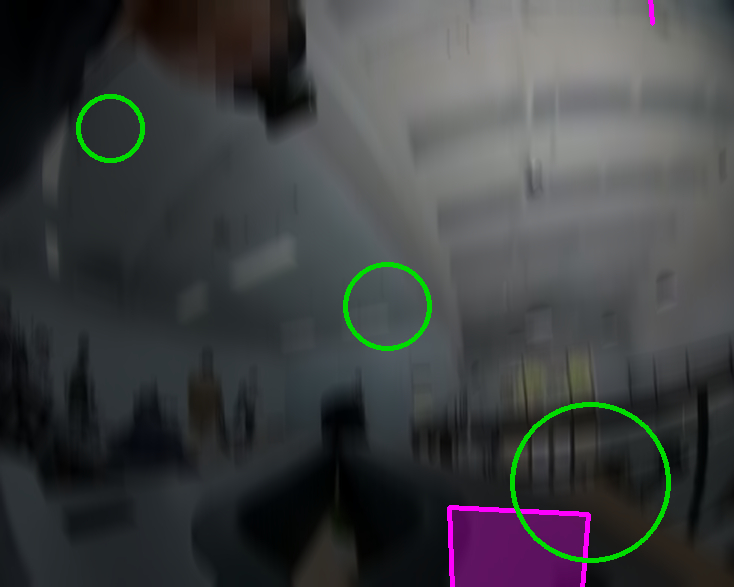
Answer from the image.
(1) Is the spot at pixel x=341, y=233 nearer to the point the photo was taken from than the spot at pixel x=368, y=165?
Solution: nope
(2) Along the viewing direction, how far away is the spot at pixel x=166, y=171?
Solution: 1.86 metres
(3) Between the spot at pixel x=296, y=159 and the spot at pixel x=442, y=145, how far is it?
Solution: 1.63 metres
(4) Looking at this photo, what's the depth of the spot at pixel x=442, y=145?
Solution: 2.36 metres
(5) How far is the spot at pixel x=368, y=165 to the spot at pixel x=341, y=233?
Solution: 2.66 metres
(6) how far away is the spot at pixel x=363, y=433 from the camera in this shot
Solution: 2.22 metres
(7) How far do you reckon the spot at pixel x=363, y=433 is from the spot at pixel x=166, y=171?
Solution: 3.74 metres
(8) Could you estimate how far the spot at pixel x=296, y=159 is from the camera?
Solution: 2.34 metres
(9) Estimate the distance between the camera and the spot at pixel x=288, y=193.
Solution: 2.78 metres
